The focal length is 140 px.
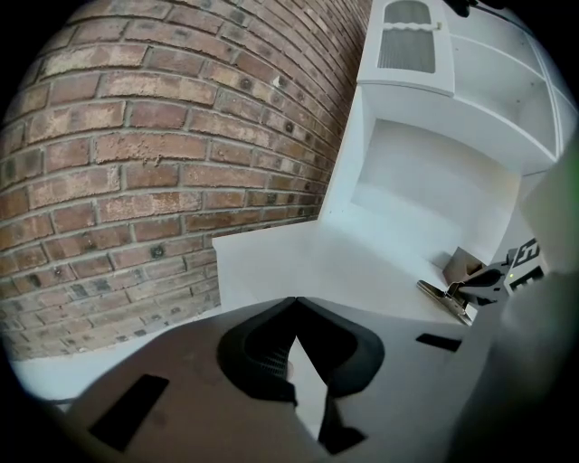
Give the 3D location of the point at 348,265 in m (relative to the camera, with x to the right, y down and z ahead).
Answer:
(0.113, 0.068, 0.258)

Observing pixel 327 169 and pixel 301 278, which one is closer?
pixel 301 278

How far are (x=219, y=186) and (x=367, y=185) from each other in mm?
614

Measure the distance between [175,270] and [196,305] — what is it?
0.184 m

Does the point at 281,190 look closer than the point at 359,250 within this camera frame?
No

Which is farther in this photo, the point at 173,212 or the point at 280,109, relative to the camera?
the point at 280,109

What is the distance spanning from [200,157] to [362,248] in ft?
1.490

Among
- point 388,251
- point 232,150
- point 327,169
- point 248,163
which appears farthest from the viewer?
point 327,169

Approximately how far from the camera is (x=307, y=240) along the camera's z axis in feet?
1.057

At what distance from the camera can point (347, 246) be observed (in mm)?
339

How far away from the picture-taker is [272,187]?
17.01 inches

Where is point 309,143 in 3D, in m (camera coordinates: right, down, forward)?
(0.065, -0.324, 0.450)

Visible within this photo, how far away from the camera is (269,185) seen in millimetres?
418

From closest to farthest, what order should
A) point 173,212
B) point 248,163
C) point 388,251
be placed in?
point 173,212 → point 248,163 → point 388,251

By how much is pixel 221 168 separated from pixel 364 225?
1.892 ft

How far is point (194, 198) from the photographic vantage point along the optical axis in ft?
0.890

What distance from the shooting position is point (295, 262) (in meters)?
0.234

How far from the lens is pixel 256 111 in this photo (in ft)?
0.884

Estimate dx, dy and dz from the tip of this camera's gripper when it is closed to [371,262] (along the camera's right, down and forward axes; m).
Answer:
(0.177, 0.020, 0.180)

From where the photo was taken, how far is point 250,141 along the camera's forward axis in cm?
30.3

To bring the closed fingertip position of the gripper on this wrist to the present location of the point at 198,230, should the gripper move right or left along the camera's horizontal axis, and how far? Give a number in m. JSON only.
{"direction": "left", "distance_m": 0.248}

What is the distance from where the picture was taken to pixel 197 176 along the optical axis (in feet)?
0.840

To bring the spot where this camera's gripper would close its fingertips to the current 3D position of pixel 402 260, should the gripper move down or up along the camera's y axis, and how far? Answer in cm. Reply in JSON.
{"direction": "down", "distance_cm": 4.1}

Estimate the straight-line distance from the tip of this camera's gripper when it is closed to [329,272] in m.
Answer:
0.128

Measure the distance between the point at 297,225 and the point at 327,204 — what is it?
0.146 metres

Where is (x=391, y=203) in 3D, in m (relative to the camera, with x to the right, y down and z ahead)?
(0.451, -0.130, 0.538)

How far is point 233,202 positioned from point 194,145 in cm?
17.3
